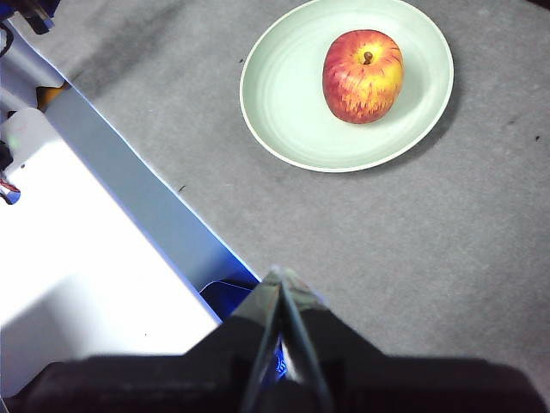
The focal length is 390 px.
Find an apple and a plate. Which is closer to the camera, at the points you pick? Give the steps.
Apple: at (363, 62), depth ≈ 32.6 cm
Plate: at (289, 118), depth ≈ 39.4 cm
Depths: 32.6 < 39.4
Closer to the camera: apple
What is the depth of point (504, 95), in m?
0.35
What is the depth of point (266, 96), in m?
0.41
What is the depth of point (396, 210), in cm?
34.1
